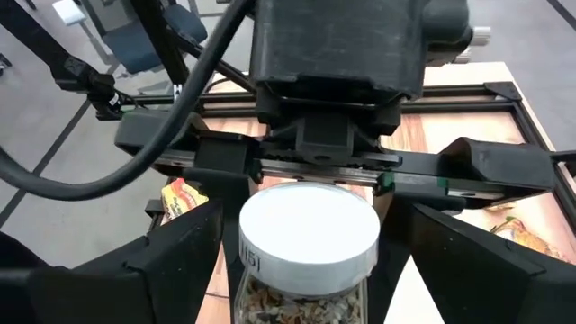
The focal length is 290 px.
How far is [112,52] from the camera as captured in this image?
1626 mm

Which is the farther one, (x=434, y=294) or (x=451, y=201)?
(x=451, y=201)

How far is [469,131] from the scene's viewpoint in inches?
24.53

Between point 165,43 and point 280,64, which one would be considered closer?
point 280,64

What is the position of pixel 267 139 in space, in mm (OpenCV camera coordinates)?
(-9, -11, 133)

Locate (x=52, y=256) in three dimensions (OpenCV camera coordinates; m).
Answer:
(-1.188, 0.467, 1.463)

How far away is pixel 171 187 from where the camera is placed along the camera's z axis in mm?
569

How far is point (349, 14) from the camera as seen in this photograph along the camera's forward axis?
2.89 inches

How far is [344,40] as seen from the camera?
7.3 centimetres

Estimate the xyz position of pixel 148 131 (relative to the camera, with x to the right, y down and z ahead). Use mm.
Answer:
(-58, -13, 120)

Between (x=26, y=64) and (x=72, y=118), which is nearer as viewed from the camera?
(x=72, y=118)

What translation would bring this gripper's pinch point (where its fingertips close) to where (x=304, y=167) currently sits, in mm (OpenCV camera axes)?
(-3, -16, 27)

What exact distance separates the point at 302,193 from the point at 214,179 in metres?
0.04

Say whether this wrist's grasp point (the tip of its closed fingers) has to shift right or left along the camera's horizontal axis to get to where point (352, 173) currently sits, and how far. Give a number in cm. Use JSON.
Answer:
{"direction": "right", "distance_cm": 1.8}

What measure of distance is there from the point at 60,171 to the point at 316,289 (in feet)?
7.41

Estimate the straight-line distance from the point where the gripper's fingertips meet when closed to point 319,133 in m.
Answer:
0.03

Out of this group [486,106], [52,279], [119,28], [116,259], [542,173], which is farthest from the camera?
[119,28]

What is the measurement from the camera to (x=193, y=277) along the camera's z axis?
8.0 cm

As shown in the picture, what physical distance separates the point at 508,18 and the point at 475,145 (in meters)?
3.08

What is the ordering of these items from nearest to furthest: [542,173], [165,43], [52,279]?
[52,279] < [542,173] < [165,43]

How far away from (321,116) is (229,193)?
0.05 metres

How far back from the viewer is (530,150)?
0.367ft

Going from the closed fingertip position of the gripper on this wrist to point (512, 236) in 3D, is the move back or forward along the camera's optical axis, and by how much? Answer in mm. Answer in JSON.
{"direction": "forward", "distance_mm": 332}

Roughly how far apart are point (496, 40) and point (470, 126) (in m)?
2.16

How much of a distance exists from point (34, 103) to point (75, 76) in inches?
88.96

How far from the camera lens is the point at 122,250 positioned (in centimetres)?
6.6

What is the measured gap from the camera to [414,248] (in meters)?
0.10
